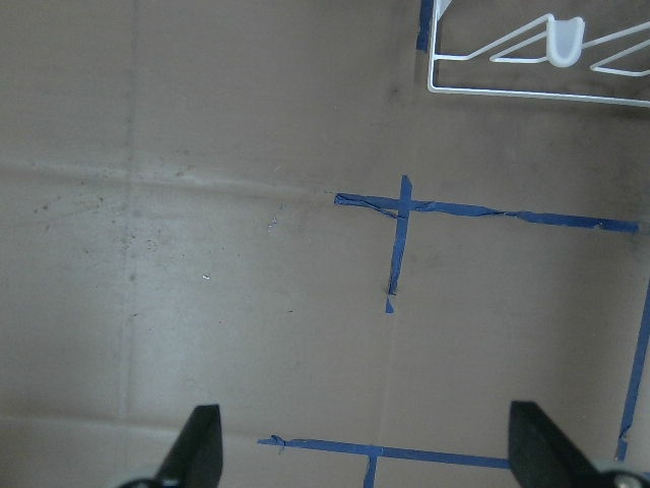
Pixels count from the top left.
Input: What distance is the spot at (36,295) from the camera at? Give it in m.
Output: Its depth is about 0.450 m.
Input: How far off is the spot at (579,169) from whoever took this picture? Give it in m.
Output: It's roughly 0.427 m from the lens.
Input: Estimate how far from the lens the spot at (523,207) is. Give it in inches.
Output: Somewhere near 17.0 in.
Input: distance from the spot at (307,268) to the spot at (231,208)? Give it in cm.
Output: I get 9.0 cm.
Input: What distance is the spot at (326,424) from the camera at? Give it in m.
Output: I'd say 0.462 m.
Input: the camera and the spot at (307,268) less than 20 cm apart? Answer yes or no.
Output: no
